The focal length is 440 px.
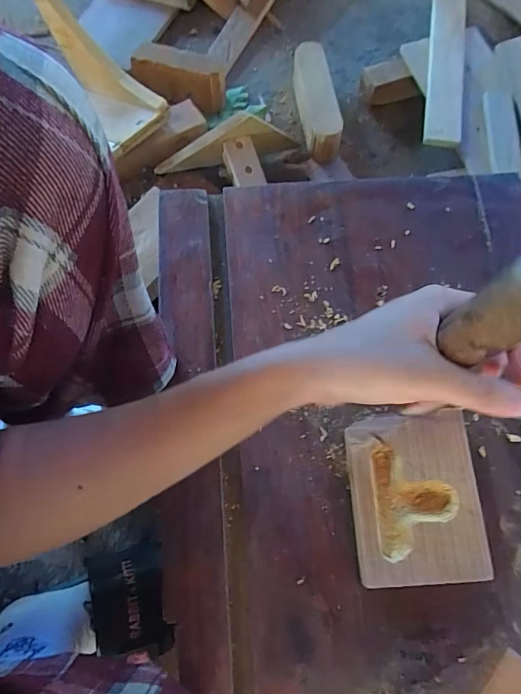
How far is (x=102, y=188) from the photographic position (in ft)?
0.72

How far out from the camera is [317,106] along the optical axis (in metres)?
0.70

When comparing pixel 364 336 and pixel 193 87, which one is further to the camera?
pixel 193 87

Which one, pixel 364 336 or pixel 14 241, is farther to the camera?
pixel 364 336

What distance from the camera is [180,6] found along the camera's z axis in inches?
33.67

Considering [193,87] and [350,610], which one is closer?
[350,610]

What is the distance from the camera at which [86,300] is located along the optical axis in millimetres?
258

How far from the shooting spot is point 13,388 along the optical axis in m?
0.29

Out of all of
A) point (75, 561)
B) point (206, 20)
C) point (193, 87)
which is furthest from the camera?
point (206, 20)

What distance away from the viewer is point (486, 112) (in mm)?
704

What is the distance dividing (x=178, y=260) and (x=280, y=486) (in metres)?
0.26

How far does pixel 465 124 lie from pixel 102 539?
79.0 centimetres

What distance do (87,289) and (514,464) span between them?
399mm

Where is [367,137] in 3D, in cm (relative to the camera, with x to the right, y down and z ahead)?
(18.3, -35.5, 76.9)

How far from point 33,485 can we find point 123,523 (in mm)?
356

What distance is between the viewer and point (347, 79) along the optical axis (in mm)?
834

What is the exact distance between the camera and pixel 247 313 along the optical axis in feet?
1.52

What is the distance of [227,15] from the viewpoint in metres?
0.85

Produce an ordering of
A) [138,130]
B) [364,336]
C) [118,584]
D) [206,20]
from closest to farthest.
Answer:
[364,336] < [118,584] < [138,130] < [206,20]

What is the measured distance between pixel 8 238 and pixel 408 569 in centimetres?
36.6

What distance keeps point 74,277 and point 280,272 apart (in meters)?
0.27

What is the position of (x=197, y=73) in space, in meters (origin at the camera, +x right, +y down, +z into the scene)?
(-0.100, -0.433, 0.721)

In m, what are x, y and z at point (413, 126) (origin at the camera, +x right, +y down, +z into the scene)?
(0.257, -0.368, 0.759)
